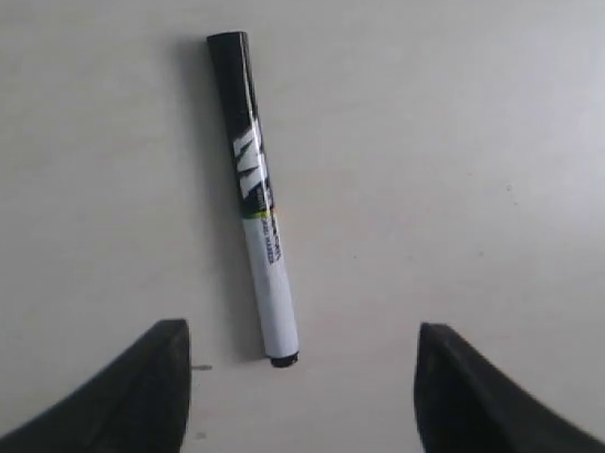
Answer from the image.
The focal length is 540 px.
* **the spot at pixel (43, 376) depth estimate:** 0.220 metres
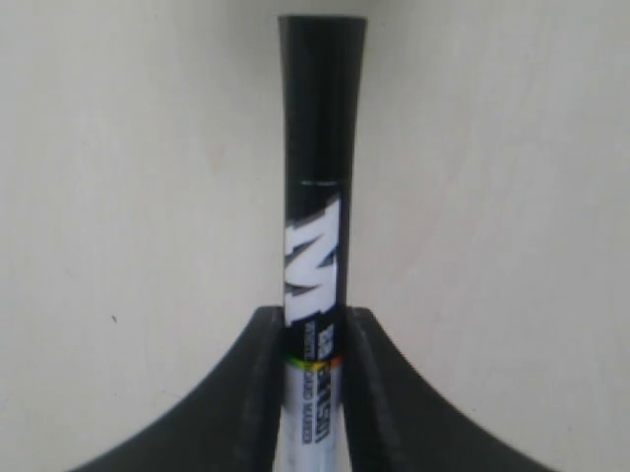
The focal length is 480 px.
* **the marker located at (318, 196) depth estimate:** 0.086 metres
